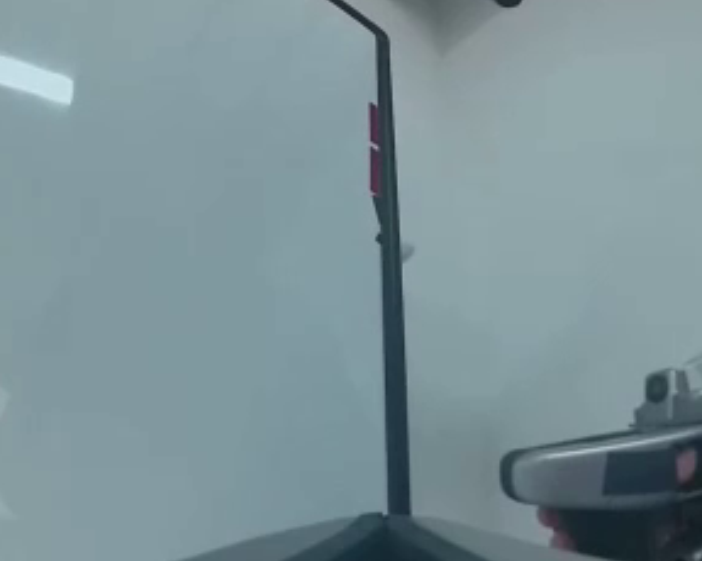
- Give the depth of the spot at 340,306 relative to the camera. (Unit: centimetres)
- approx. 25.7 cm
- Estimate the camera's range to the spot at 166,174. (Unit: centimetres)
- approx. 21.2 cm
- dist the spot at 340,306 to the spot at 166,174? (Unit: centimetres)
- approx. 14.0 cm
- What's the camera depth reading for the spot at 422,196? (Unit: centimetres)
- approx. 93.5 cm
- Camera distance of the spot at 493,296? (Unit: centimetres)
- approx. 85.1 cm
- How much more distant than the spot at 281,491 is the spot at 142,40? (Unit: centimetres)
- approx. 4.4 cm
